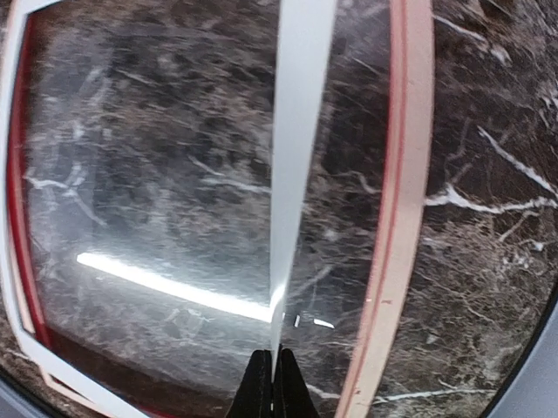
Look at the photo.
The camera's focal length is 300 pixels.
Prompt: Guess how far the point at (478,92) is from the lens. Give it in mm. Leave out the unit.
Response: 145

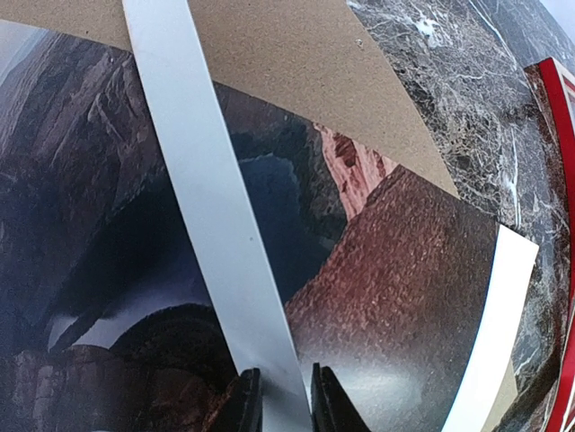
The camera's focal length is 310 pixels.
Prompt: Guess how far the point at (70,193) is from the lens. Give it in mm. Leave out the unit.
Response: 84

